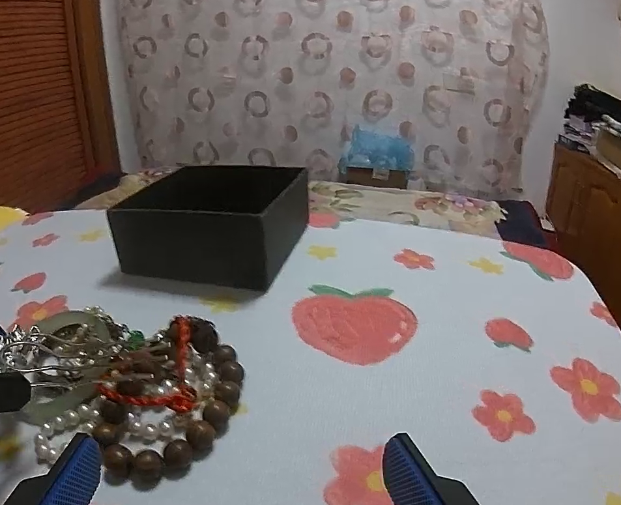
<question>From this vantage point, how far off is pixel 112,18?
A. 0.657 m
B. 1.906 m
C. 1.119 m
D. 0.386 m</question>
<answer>B.</answer>
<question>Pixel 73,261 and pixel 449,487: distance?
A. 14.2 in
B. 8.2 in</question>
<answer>A.</answer>
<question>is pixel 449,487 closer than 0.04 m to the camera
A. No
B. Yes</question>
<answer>A.</answer>
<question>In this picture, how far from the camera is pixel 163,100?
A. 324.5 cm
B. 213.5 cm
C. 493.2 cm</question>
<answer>B.</answer>
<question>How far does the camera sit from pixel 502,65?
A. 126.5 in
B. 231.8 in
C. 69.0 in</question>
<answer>C.</answer>
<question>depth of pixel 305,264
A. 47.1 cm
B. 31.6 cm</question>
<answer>B.</answer>
